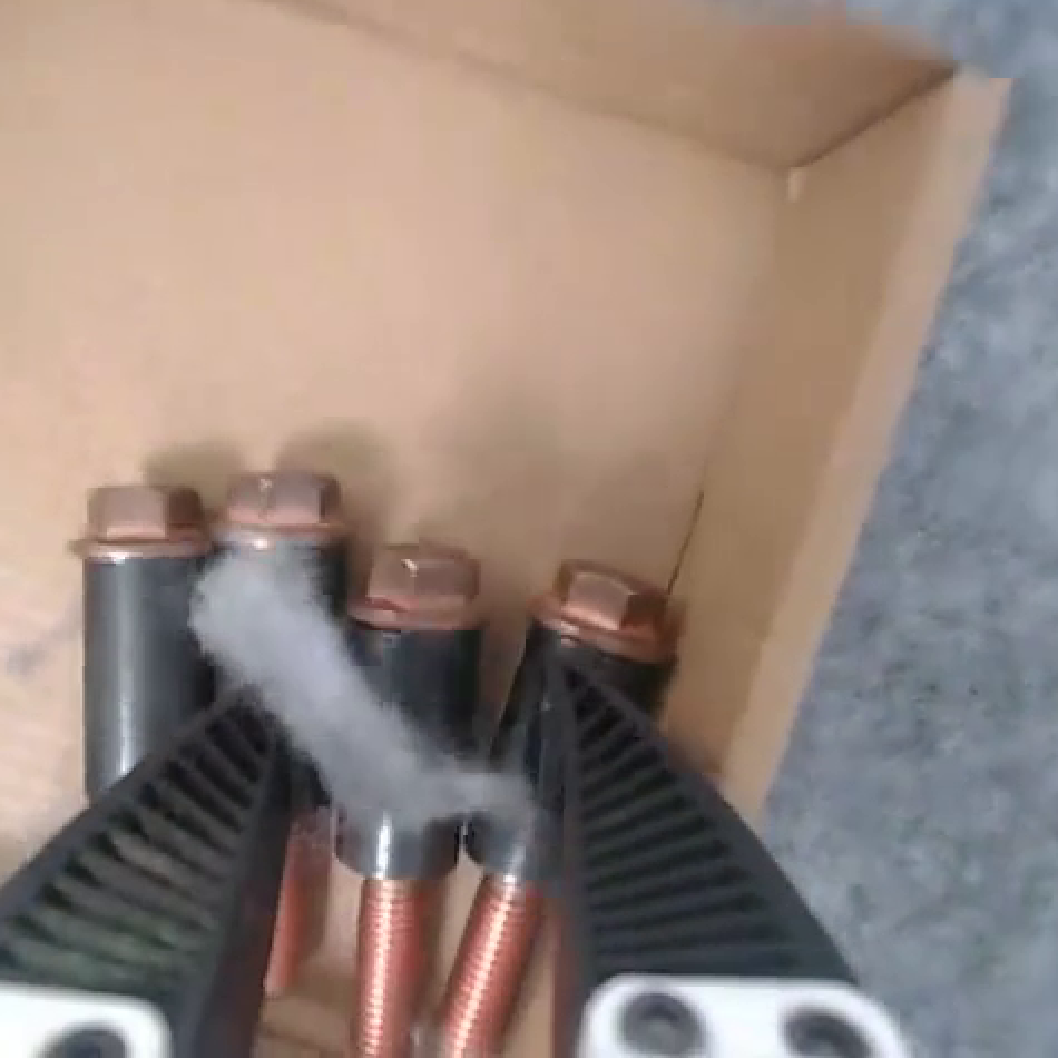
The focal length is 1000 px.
Prompt: How long would a straight line from the copper bolt at (504, 918) to the cardboard box at (575, 268) be? Give it in centimetres. Just the number.
Response: 9.5

Prompt: What would you say the width of the smooth copper-coloured bolt at (600, 606) is? Give it in centimetres. Just the number.
Response: 1.1

Prompt: Okay, and how long is the smooth copper-coloured bolt at (600, 606)? Give it in centimetres. Just the number.
Response: 1.7

Prompt: Depth to the cardboard box at (575, 268), please. Give it in centimetres. Just the number.
Response: 15.0

